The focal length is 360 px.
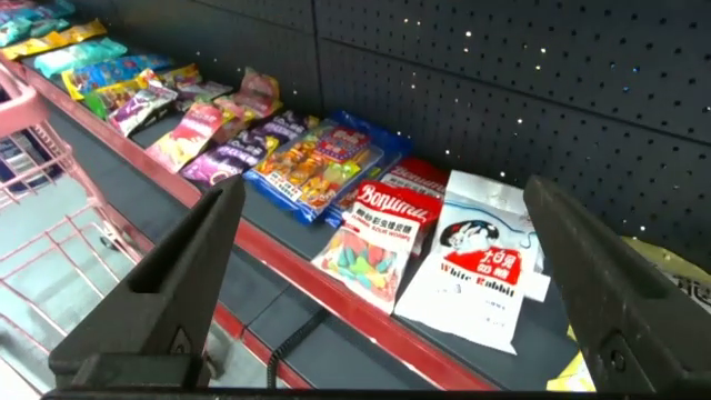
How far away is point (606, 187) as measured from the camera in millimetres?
493

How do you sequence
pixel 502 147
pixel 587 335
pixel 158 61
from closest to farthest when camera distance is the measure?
pixel 587 335, pixel 502 147, pixel 158 61

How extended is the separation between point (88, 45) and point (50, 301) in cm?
72.9

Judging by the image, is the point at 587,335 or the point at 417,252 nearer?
the point at 587,335

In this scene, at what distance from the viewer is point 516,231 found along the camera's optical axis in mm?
466

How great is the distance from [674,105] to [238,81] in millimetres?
829

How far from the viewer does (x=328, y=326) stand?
86.1 cm

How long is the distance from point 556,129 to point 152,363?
543 mm

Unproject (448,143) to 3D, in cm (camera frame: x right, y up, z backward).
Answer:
(16.0, 9.7, -61.3)

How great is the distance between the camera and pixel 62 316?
0.995m

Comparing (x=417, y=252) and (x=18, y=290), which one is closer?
(x=417, y=252)

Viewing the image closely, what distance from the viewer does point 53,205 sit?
1327 mm

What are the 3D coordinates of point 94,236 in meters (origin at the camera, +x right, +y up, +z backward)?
(-0.821, -0.109, -1.145)

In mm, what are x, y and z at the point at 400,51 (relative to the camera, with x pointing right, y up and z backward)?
(74, 236, -569)

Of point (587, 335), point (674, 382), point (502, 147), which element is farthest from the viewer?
point (502, 147)

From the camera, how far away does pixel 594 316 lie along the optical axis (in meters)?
0.089

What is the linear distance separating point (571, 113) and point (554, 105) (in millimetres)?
23

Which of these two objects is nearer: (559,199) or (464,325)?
(559,199)

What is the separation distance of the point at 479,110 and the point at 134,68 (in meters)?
0.867

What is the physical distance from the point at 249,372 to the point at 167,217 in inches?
21.40

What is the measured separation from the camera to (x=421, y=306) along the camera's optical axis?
0.433 meters

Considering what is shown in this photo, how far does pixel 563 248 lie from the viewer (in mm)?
104

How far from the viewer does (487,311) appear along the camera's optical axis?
0.413 m
